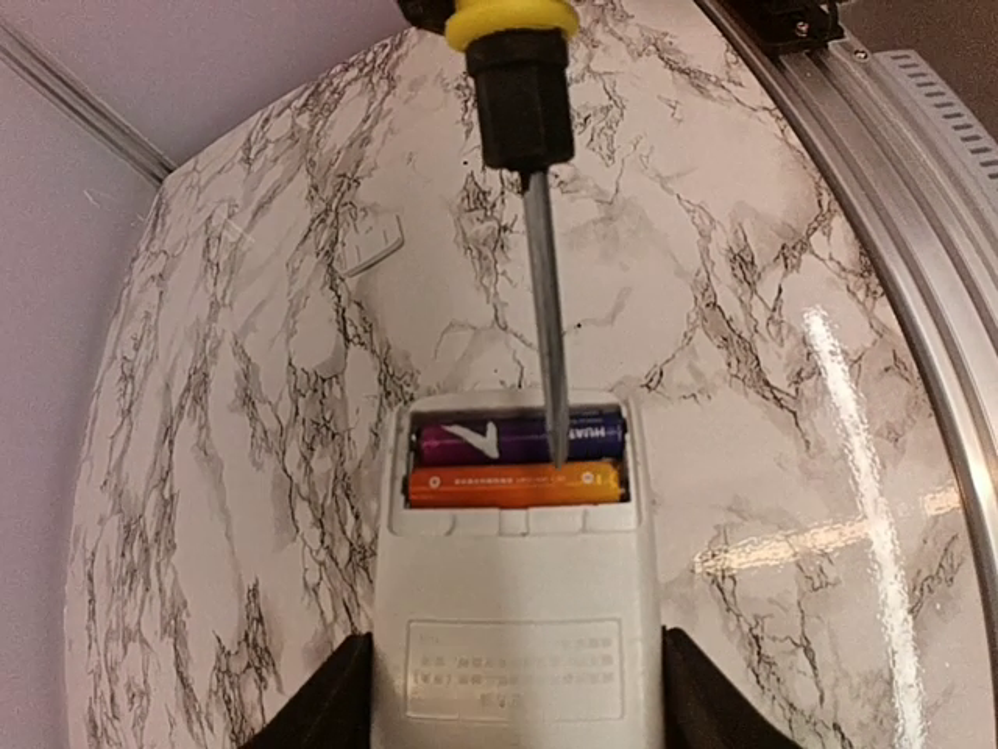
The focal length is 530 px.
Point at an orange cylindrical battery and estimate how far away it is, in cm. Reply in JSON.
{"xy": [507, 487], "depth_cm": 10.2}
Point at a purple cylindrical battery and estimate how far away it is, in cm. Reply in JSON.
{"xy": [476, 440], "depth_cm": 10.9}
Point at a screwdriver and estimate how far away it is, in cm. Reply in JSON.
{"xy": [510, 39], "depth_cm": 5.8}
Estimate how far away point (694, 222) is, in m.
0.269
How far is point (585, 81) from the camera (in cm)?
34.7
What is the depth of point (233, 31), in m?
0.490
